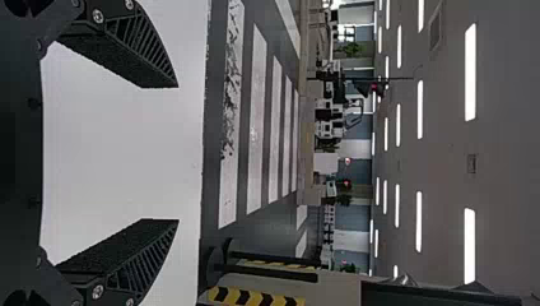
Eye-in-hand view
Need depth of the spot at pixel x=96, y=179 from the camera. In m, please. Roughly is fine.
Looks like 0.4m.
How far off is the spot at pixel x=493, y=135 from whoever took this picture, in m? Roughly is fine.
The depth is 3.1m.
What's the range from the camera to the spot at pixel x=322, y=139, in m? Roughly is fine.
Approximately 10.1m.
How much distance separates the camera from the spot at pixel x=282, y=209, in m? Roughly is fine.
Depth: 5.0m.
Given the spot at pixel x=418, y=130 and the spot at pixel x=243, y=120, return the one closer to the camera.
The spot at pixel x=243, y=120 is closest.
